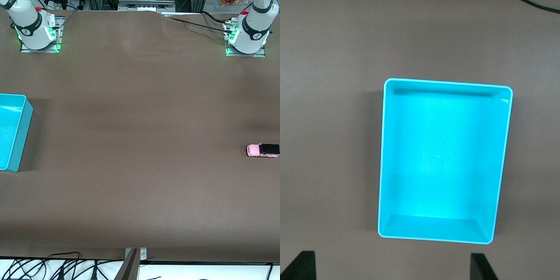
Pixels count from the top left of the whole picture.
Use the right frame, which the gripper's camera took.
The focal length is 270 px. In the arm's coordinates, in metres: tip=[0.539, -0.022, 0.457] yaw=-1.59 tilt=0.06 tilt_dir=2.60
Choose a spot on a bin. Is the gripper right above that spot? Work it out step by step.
Bin: at (445, 82)
Going straight down, the gripper lands at: (412, 153)
Offset right in the image ≈ 0.065 m
Offset up in the image ≈ 0.145 m
Image right, in the arm's axes = (cos(yaw), sin(yaw)) = (cos(-1.59), sin(-1.59)) = (-0.019, -1.000)
Image up, in the arm's axes = (-sin(yaw), cos(yaw)) = (1.000, -0.019)
Move = offset right × image right + offset up × image up = 0.065 × (-0.019, -1.000) + 0.145 × (1.000, -0.019) = (0.144, -0.068) m
Target = tip + move = (0.539, -0.022) + (0.144, -0.068) = (0.683, -0.090) m
Distance to move = √(0.144² + (-0.068)²) = 0.159 m
Lined up (within 0.02 m)? 0.159 ≥ 0.02, so no
